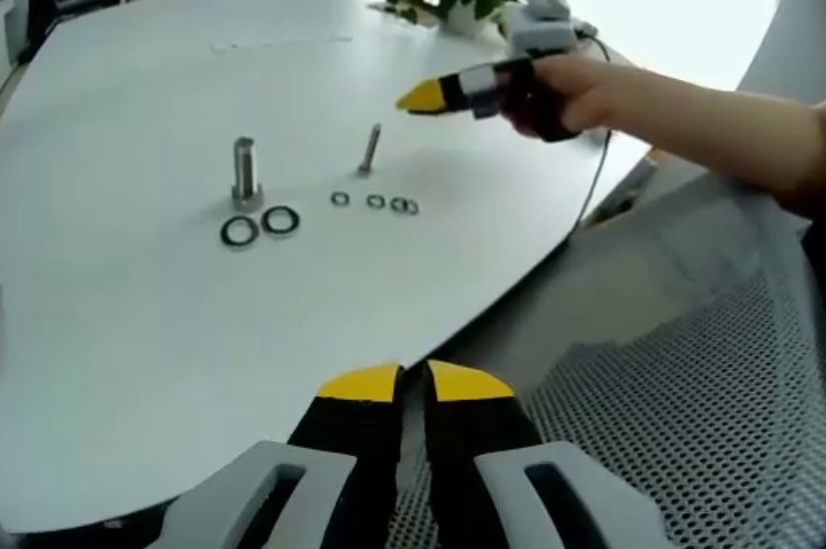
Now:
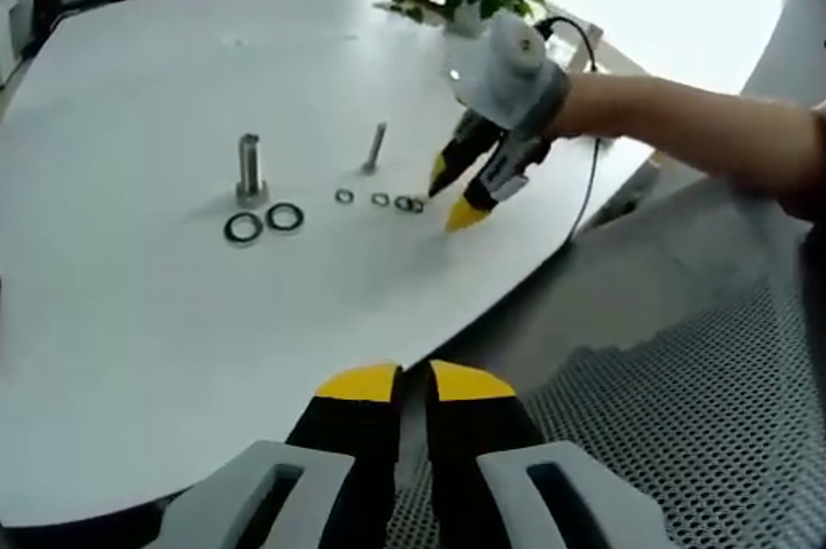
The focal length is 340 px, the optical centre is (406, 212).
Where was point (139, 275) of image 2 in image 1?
[136, 280]
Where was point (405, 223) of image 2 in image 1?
[401, 225]
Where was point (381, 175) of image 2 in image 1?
[377, 177]
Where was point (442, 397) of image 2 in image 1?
[440, 397]
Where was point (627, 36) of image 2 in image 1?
[622, 34]
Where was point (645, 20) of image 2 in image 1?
[639, 18]
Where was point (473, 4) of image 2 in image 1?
[467, 4]
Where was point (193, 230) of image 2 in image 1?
[189, 235]
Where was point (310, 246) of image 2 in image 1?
[306, 249]
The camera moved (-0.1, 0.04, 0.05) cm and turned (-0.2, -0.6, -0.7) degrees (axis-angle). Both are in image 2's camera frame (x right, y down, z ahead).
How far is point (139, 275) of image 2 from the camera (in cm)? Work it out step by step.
Same point in image 1: (136, 280)
Lens distortion: too large to triangulate
Depth ≈ 20.8 cm
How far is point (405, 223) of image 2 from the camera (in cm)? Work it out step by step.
Same point in image 1: (401, 225)
Lens distortion: small
Without the rotation = (401, 225) rotated by (0.2, 0.6, 0.7) degrees = (404, 224)
Disparity in x = 404 - 405 = -1 px, too small to triangulate
Depth ≈ 33.2 cm
